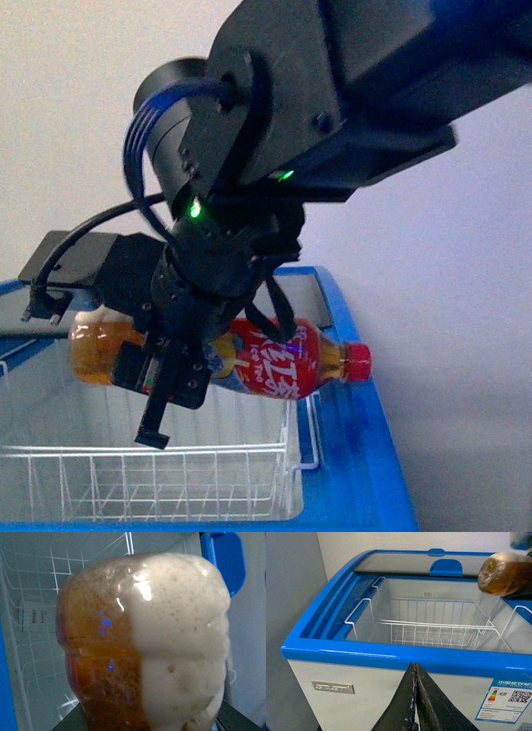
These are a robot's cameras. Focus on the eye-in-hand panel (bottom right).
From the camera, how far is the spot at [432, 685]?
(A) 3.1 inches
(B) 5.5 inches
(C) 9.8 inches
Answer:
A
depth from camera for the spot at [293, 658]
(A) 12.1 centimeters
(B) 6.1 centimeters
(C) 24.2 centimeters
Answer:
C
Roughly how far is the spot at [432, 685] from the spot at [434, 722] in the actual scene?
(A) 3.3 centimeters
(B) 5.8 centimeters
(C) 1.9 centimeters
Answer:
C
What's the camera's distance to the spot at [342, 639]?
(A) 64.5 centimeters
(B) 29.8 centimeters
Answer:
B
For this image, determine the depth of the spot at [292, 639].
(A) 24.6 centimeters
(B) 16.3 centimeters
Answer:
A
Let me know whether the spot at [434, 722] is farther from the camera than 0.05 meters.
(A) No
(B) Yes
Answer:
B
